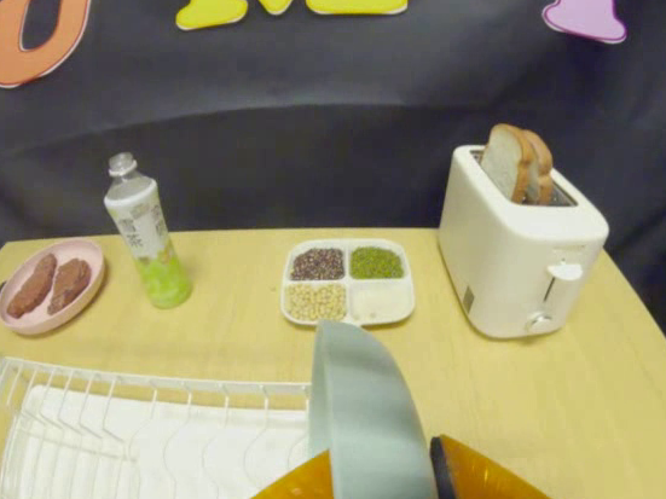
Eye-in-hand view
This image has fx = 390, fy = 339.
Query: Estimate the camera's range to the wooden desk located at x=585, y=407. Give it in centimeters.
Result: 30.6 centimeters
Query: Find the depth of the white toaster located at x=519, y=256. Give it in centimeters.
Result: 32.7 centimeters
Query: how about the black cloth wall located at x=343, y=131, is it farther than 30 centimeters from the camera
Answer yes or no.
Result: Yes
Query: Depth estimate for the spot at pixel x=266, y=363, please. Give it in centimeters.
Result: 39.1 centimeters
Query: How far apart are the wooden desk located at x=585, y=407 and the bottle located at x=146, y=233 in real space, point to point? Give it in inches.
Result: 20.3 inches
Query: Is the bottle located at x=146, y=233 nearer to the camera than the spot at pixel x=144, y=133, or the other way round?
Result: The bottle located at x=146, y=233
